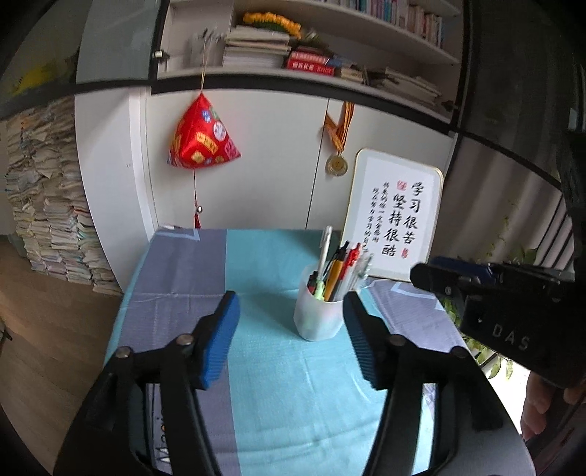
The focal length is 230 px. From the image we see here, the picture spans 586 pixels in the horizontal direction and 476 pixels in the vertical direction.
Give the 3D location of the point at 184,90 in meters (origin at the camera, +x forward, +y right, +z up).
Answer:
(0.453, -0.296, 0.399)

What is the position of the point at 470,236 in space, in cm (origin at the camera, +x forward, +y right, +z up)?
(64.9, 65.9, 0.9)

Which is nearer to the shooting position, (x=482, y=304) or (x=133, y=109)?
(x=482, y=304)

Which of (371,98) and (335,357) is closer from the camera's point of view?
(335,357)

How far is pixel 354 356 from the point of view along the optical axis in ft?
0.907

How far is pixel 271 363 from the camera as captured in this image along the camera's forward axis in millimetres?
256

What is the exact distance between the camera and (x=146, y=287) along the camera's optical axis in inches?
12.22

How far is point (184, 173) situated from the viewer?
0.579m

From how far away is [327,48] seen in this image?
1.939 ft

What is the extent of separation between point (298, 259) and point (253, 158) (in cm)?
33.4

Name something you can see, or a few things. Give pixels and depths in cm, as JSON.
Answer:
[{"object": "table", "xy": [263, 385], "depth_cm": 22.9}]

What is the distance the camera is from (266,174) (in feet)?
2.071

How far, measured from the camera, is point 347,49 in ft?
2.082

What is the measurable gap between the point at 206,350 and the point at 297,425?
0.212 meters

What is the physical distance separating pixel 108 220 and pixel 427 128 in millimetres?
1113

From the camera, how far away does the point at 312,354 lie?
0.275 m

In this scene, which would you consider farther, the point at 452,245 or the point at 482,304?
the point at 452,245

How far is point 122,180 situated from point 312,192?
23.14 inches
